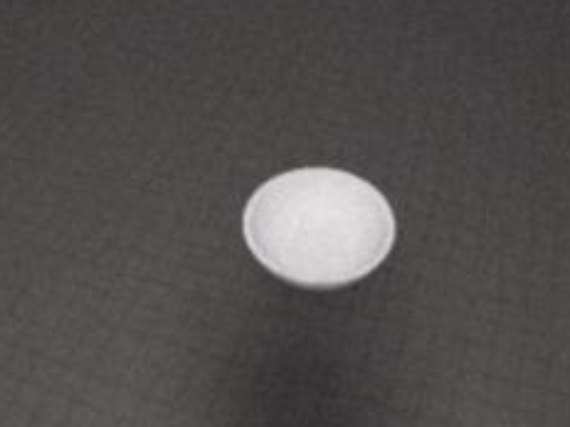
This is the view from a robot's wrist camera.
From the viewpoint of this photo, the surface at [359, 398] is thirty-one centimetres away.
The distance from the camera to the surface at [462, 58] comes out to fifty-one centimetres.
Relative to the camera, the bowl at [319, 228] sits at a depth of thirty-eight centimetres.
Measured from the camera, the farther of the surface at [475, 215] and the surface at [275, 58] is the surface at [275, 58].
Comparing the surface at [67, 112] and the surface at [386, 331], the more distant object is the surface at [67, 112].
